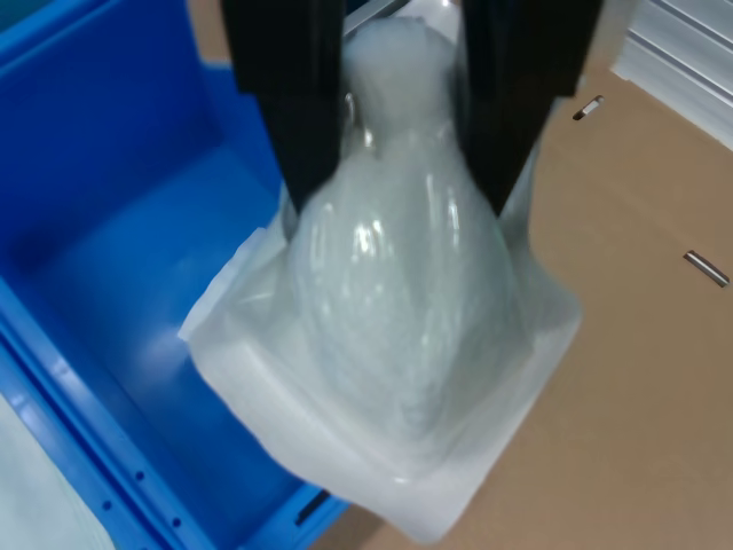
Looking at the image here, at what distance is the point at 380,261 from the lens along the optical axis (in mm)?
96

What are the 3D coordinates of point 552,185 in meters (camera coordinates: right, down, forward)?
(0.113, -0.055, 0.440)

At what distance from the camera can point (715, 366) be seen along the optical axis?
0.38 meters

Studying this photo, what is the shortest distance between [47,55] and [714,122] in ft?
1.28

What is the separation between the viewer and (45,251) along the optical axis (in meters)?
0.38

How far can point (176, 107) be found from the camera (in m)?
0.39

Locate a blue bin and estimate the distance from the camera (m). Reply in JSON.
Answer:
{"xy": [103, 287], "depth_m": 0.381}

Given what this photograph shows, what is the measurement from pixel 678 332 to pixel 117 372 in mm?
300

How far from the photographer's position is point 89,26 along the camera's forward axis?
299 mm

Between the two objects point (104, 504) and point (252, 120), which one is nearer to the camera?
point (104, 504)

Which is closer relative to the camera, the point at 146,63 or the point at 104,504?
the point at 104,504

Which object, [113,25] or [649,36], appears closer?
[113,25]

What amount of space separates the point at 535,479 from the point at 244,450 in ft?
0.48

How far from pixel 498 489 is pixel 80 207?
0.27 m

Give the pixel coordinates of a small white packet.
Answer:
(395, 344)

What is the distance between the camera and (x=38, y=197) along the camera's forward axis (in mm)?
363

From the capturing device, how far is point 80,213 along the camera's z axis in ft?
1.28

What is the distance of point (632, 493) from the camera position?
1.154 ft

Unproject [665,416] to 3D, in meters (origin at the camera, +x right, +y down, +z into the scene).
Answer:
(0.153, 0.074, 0.369)
